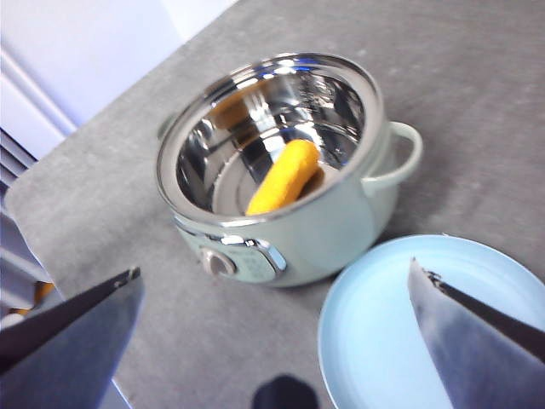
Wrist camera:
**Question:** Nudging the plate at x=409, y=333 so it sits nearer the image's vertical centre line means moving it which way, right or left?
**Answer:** Left

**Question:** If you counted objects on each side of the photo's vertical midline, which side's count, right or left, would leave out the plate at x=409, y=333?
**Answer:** Left

